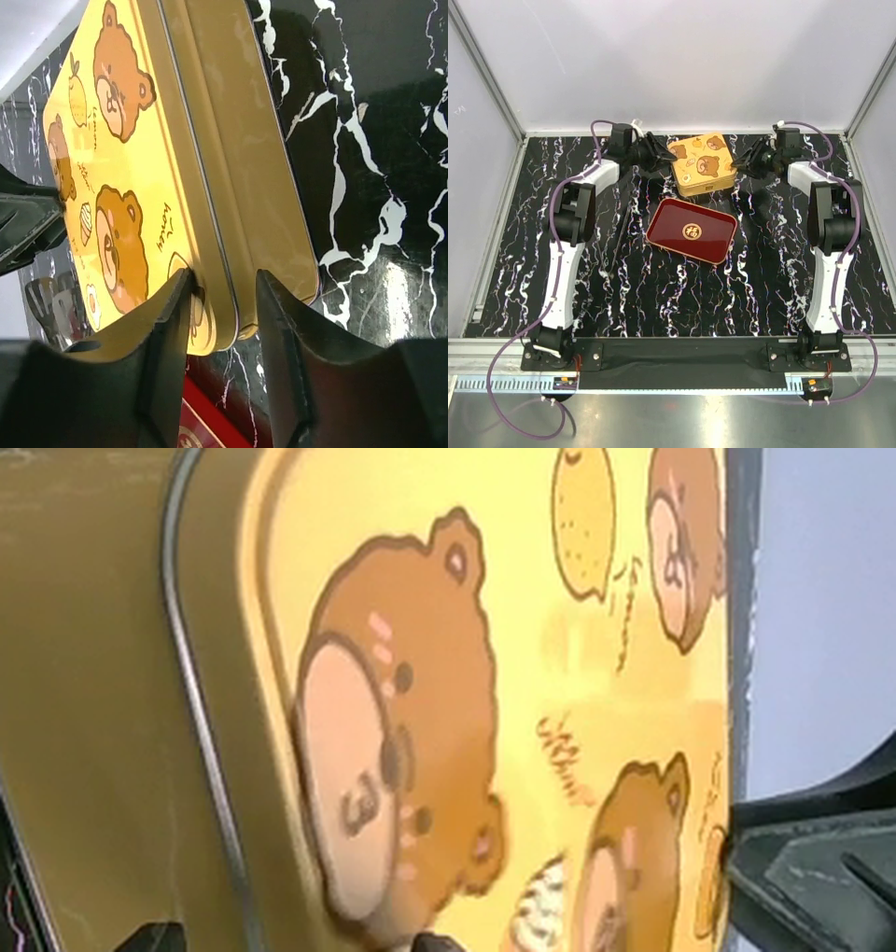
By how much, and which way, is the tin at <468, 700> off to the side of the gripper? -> right: 2.5 centimetres
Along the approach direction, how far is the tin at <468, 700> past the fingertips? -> 3.3 centimetres
